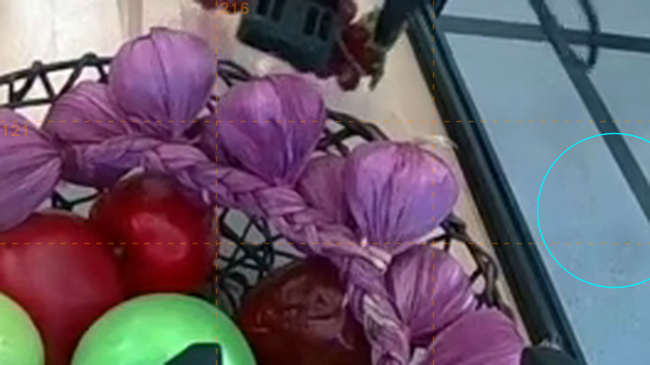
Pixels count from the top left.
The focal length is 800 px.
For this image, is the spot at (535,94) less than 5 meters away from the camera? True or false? True
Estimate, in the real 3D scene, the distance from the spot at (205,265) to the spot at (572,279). About 1.51 meters
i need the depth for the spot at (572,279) About 1.78 meters
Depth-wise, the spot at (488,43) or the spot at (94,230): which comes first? The spot at (94,230)
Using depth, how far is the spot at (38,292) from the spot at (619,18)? About 2.52 meters
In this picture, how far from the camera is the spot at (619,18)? About 2.58 meters
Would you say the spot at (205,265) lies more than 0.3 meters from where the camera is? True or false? True
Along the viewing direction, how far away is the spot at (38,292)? About 0.34 meters
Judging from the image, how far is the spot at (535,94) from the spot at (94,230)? About 1.94 meters
